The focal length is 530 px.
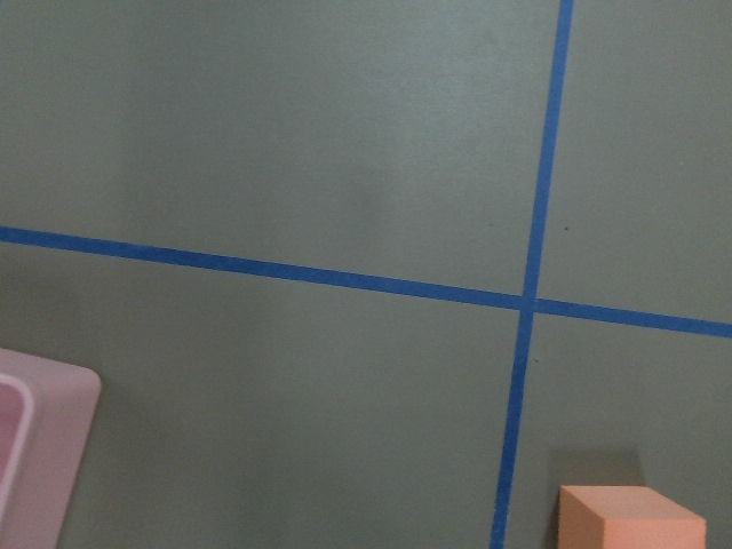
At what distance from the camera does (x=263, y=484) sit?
0.34 metres

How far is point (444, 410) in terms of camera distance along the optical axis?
1.153 ft

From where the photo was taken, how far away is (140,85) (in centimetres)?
34.9

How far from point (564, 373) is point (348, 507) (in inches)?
6.68

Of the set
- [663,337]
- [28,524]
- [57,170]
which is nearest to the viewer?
[28,524]

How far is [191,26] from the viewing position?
35.5 centimetres

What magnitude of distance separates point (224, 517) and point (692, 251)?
36.6cm

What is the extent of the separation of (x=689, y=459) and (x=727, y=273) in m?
0.13

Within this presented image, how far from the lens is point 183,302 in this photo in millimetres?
342

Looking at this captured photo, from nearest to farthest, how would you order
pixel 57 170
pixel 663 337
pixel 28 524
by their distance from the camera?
1. pixel 28 524
2. pixel 57 170
3. pixel 663 337

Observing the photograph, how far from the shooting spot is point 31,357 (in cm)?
32.3

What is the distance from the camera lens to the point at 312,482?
1.119ft

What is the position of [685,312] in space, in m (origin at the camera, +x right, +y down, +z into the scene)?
(0.224, 0.028, 0.370)

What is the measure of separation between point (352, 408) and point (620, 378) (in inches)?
7.30

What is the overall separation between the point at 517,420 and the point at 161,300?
24.8 centimetres

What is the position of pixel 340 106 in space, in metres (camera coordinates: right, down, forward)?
(-0.018, -0.113, 0.359)

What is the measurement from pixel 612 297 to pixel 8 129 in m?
0.42

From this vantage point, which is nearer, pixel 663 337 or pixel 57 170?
pixel 57 170

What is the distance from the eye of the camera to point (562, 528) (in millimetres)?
345

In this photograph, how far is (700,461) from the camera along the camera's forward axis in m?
0.36

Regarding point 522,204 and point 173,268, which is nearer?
point 173,268

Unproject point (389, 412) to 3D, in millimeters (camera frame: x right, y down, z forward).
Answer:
(15, 92, 348)

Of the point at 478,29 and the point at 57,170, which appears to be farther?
the point at 478,29
